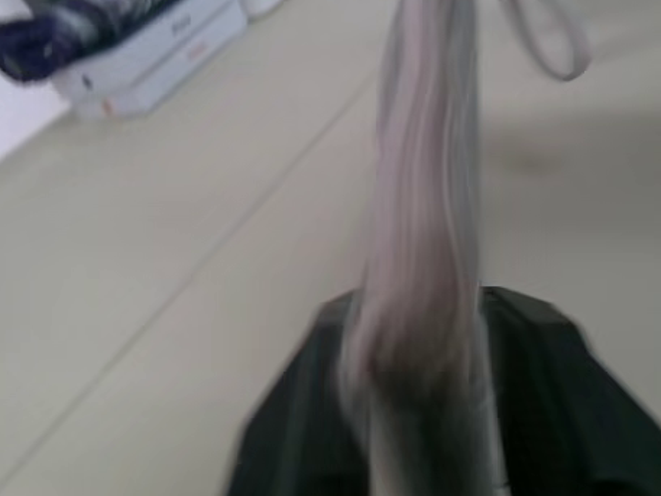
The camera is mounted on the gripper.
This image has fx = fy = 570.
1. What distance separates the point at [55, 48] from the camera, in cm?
~50.6 cm
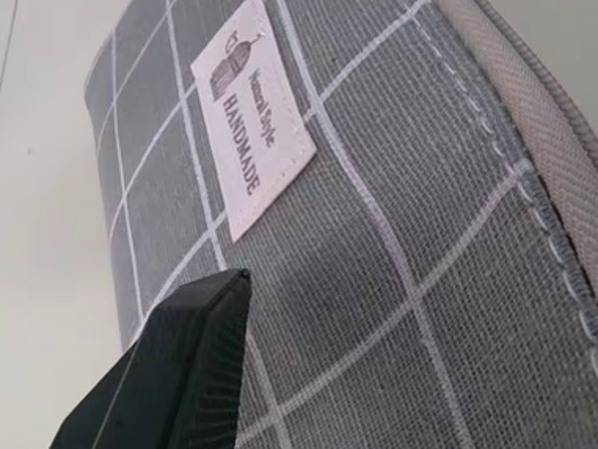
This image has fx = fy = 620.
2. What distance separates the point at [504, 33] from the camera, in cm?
~10.2 cm
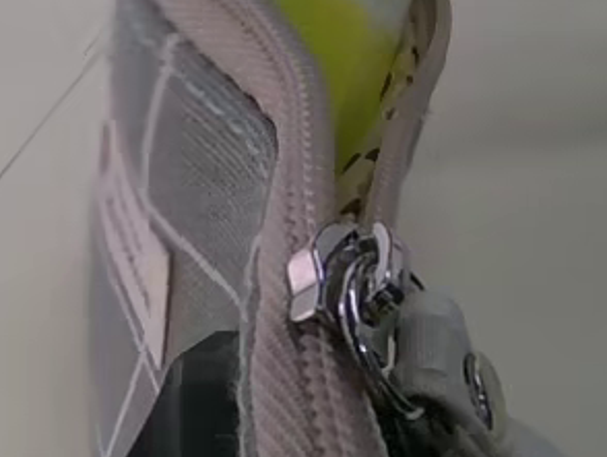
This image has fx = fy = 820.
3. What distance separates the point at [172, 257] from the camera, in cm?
~11.9 cm
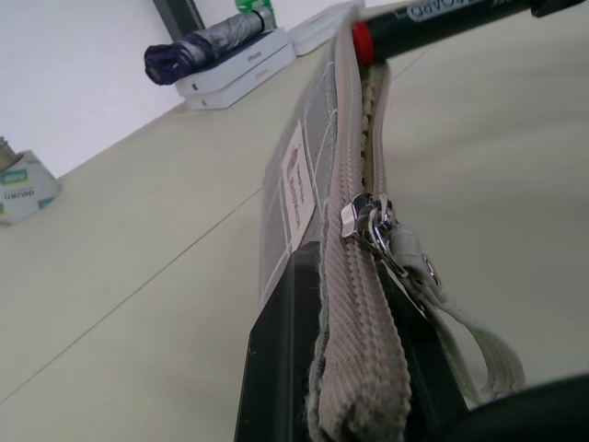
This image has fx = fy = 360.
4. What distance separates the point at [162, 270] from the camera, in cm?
~27.3 cm
